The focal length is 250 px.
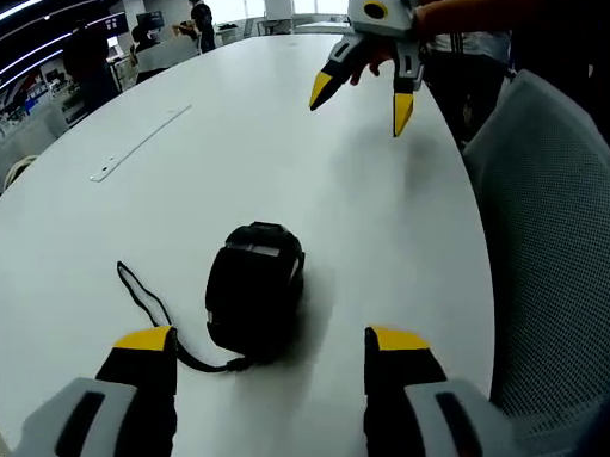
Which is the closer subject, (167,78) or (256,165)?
(256,165)

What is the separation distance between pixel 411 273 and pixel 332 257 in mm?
76

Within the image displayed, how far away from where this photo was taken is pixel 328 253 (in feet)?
0.761

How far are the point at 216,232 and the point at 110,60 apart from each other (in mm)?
3776

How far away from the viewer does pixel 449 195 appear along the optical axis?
0.281 metres

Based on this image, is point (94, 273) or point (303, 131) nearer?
point (94, 273)

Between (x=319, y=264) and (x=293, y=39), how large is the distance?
5.111 ft

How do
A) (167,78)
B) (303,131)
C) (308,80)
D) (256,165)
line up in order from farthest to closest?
(167,78) → (308,80) → (303,131) → (256,165)

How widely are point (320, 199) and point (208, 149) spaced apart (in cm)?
20.6

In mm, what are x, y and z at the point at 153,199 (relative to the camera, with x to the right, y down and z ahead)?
(-198, -36, 285)

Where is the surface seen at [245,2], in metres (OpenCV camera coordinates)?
(-1.232, -5.148, 3.898)

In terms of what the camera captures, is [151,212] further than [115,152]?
No

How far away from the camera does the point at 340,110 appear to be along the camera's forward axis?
0.437m

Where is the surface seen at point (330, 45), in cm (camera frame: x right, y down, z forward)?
(15.0, -92.4, 103.4)

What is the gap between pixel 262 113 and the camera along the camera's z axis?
438 mm

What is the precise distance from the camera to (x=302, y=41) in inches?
46.68

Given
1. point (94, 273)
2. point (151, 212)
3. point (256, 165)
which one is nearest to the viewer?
point (94, 273)

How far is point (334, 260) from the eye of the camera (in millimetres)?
227

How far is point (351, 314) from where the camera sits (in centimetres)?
19.3

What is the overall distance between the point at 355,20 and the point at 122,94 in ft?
3.384

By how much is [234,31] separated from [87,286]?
588.6 centimetres

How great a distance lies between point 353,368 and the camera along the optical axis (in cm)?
16.4

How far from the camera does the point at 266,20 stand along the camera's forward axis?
401.2 centimetres
